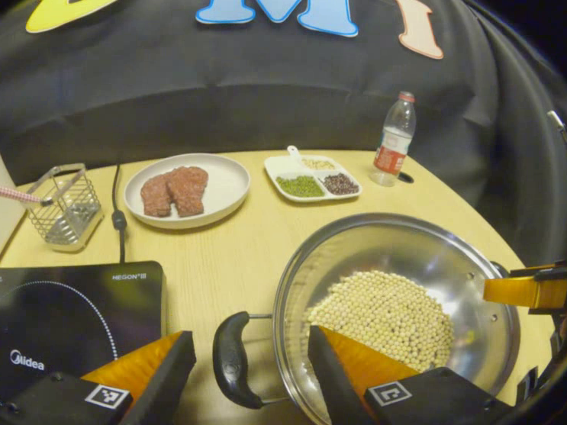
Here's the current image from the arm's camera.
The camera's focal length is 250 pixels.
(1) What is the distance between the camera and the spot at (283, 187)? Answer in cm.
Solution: The depth is 41.8 centimeters.
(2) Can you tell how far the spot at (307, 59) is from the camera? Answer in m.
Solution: Roughly 0.442 meters from the viewpoint.
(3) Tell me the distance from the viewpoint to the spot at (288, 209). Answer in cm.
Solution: Its depth is about 39.1 centimeters.
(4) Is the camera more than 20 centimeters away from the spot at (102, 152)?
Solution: Yes
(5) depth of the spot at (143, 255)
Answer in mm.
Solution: Around 274 millimeters.
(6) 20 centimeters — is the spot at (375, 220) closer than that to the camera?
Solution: No
